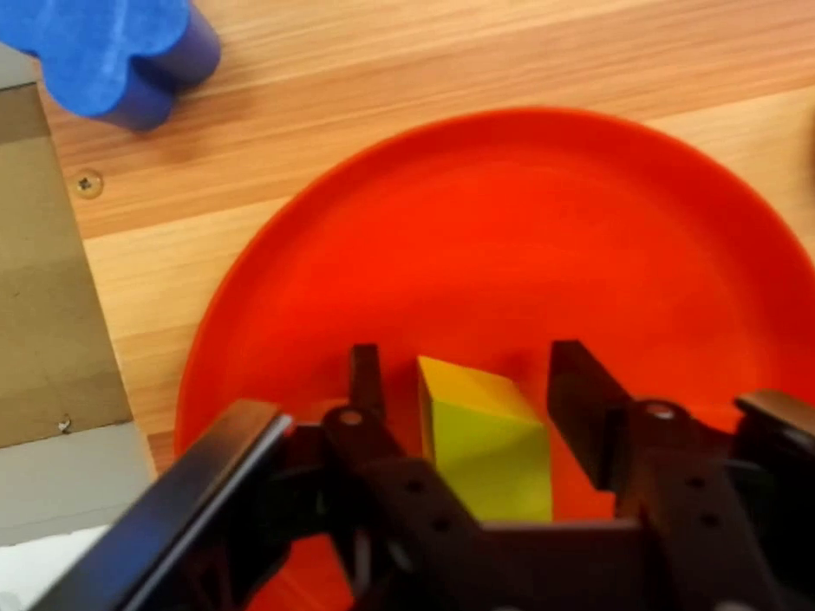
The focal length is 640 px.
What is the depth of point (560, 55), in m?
0.173
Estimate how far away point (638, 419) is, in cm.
12.2
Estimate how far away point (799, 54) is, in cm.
17.5
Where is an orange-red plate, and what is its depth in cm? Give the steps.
Pixel: (505, 216)
Edge pixels: (214, 298), (804, 255)
Span in pixels = √((804 - 214)² + (298 - 255)²) = 592 px
Real span ≈ 15.3 cm
Distance from the camera = focal length · real span / span in pixels = 640 · 15.3 / 592 = 16.5 cm
